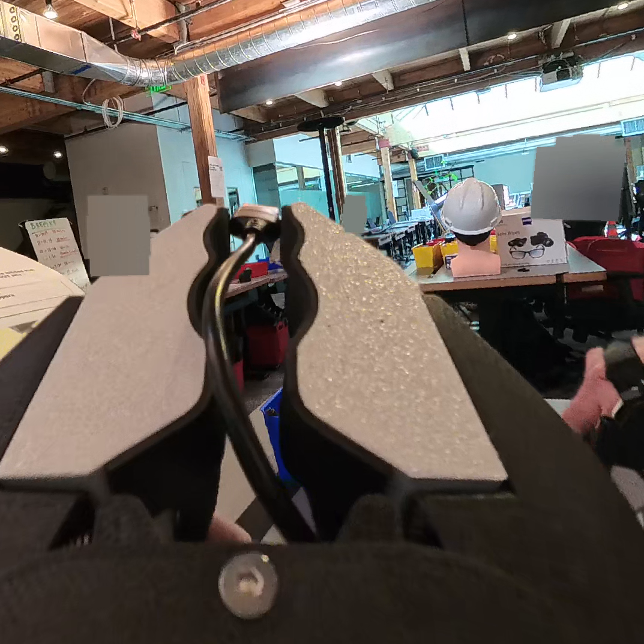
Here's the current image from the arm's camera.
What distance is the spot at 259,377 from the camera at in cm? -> ~362.8 centimetres
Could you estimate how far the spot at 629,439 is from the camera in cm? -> ~37.4 centimetres
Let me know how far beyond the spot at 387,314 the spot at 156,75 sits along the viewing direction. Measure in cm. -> ~410.6 centimetres
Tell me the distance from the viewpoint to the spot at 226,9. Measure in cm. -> ~421.8 centimetres
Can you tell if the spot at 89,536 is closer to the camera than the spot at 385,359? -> Yes
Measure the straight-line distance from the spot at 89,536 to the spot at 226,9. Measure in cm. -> ~525.5 centimetres
